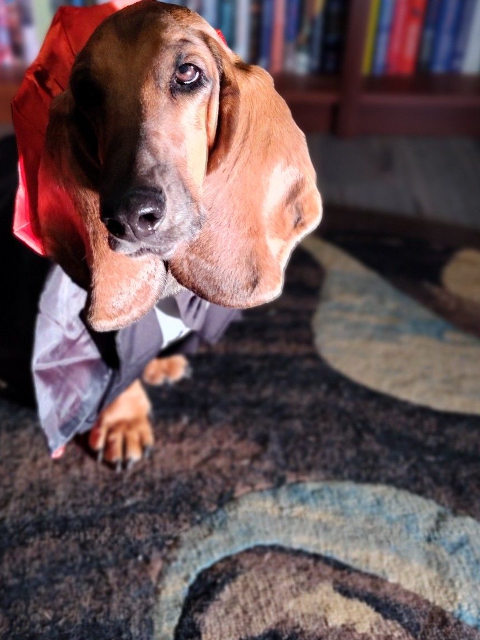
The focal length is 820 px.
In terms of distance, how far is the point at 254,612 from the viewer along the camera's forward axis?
38.8 inches

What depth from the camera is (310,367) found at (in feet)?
4.26

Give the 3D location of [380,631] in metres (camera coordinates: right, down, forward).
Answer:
(0.16, 0.35, 0.98)

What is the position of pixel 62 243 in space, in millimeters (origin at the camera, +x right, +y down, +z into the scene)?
(-168, -72, 765)

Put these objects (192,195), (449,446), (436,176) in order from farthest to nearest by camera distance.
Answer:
(436,176) → (449,446) → (192,195)

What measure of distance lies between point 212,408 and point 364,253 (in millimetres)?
499

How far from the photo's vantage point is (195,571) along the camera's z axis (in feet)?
3.34

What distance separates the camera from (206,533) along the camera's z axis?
1.06 meters

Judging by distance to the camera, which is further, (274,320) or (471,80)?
(471,80)

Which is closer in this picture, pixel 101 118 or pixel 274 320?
pixel 101 118

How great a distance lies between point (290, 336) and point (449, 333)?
262 millimetres

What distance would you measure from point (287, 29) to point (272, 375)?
37.7 inches

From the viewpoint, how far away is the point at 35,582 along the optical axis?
1.00m

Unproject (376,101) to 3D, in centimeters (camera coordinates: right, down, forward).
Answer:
(32, -51, 190)

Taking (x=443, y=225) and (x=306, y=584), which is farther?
(x=443, y=225)

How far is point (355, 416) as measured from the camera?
1.22 m

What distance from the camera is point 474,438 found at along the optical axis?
1.20 meters

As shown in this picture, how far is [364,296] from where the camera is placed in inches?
57.0

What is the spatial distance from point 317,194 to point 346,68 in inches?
46.6

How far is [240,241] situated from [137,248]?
4.0 inches

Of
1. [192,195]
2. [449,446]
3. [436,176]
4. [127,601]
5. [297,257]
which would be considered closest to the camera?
[192,195]

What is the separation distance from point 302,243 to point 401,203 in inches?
12.2

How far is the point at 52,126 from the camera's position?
0.71m
